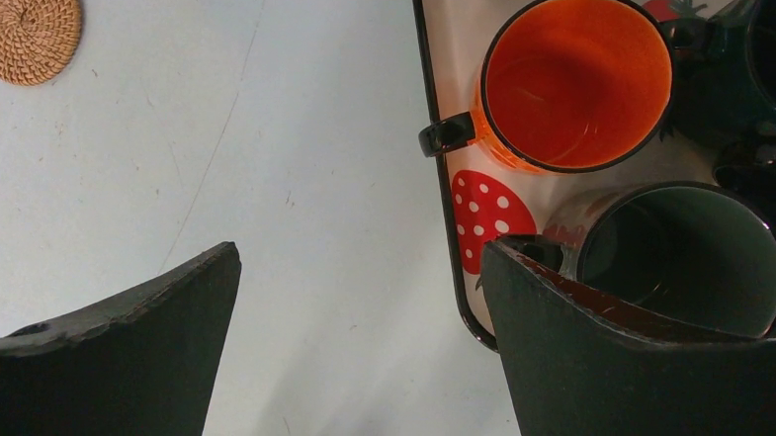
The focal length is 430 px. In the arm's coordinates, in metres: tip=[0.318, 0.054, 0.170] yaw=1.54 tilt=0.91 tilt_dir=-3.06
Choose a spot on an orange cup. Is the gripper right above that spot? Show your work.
Orange cup: pixel (575, 81)
Going straight down, the gripper lands at: (390, 227)
Gap right in the image: about 0.122 m
Gap up in the image: about 0.096 m
Image right, in the arm's axes = (cos(yaw), sin(yaw)) = (cos(1.54), sin(1.54)) = (0.031, 1.000)
Image up, in the arm's axes = (-sin(yaw), cos(yaw)) = (-1.000, 0.031)
Move = gap right * image right + gap up * image up = 0.122 * (0.031, 1.000) + 0.096 * (-1.000, 0.031) = (-0.092, 0.125) m
New position = tip + move = (0.318, 0.054) + (-0.092, 0.125) = (0.226, 0.179) m
Length of the move = sqrt((-0.092)^2 + 0.125^2) = 0.155 m
Lined up (within 0.02 m)? 0.155 >= 0.02, so no
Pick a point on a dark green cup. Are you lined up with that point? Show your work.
Dark green cup: pixel (689, 258)
Going straight down, the gripper lands at: (390, 227)
Gap right in the image: about 0.180 m
Gap up in the image: about -0.015 m
Image right, in the arm's axes = (cos(yaw), sin(yaw)) = (cos(1.54), sin(1.54)) = (0.031, 1.000)
Image up, in the arm's axes = (-sin(yaw), cos(yaw)) = (-1.000, 0.031)
Move = gap right * image right + gap up * image up = 0.180 * (0.031, 1.000) + (-0.015) * (-1.000, 0.031) = (0.021, 0.180) m
New position = tip + move = (0.318, 0.054) + (0.021, 0.180) = (0.339, 0.234) m
Length of the move = sqrt(0.021^2 + 0.180^2) = 0.181 m
Lined up (within 0.02 m)? 0.181 >= 0.02, so no
